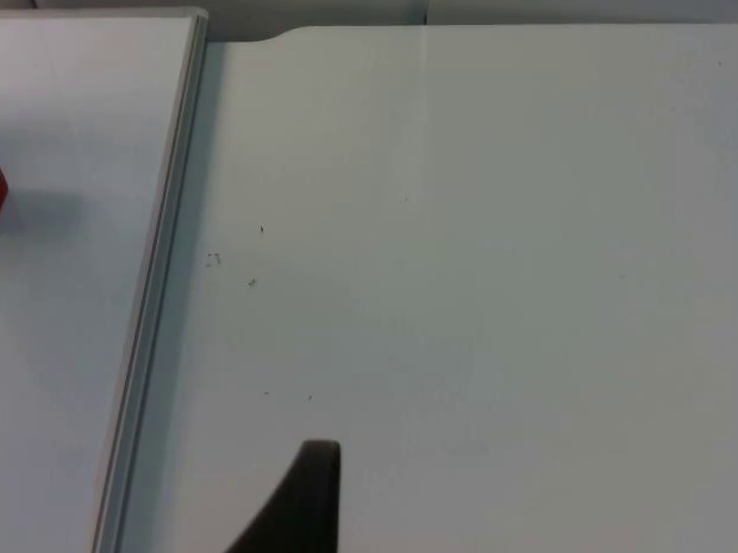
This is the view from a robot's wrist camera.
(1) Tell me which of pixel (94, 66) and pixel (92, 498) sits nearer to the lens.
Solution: Pixel (92, 498)
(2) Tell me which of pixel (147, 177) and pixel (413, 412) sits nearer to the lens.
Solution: Pixel (413, 412)
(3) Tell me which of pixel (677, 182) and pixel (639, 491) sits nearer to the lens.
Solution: Pixel (639, 491)
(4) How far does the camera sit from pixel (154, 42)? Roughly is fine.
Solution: Around 683 mm
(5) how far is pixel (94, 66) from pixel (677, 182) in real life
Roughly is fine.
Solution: Around 502 mm
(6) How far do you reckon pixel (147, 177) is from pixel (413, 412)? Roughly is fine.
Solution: Around 281 mm
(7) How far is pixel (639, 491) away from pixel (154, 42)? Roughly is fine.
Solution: Around 560 mm
